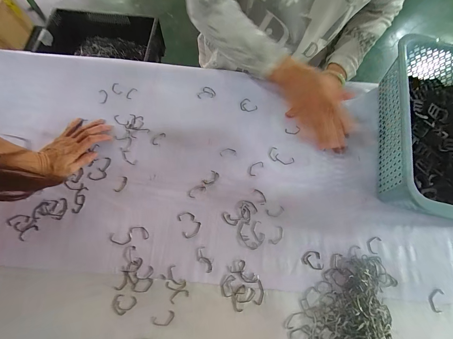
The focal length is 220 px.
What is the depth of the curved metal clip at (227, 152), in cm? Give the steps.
Endpoints: (219, 152), (236, 151)
Real size ~ 3.7 cm
Size in pixels = sqrt((236 - 219)**2 + (152 - 151)**2) = 17 px
Distance = focal length * real size / size in pixels = 220 * 3.7 / 17 = 47.9 cm
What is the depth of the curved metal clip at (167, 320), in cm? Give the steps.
Endpoints: (151, 323), (174, 314)
Real size ~ 4.3 cm
Size in pixels = sqrt((174 - 151)**2 + (323 - 314)**2) = 25 px
Distance = focal length * real size / size in pixels = 220 * 4.3 / 25 = 37.8 cm
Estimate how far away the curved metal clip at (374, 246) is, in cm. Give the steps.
Endpoints: (374, 236), (374, 254)
Real size ~ 3.6 cm
Size in pixels = 254 - 236 = 18 px
Distance = focal length * real size / size in pixels = 220 * 3.6 / 18 = 44.0 cm
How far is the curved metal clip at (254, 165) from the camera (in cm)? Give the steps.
Endpoints: (262, 161), (249, 175)
Real size ~ 4.1 cm
Size in pixels = sqrt((262 - 249)**2 + (175 - 161)**2) = 19 px
Distance = focal length * real size / size in pixels = 220 * 4.1 / 19 = 47.5 cm
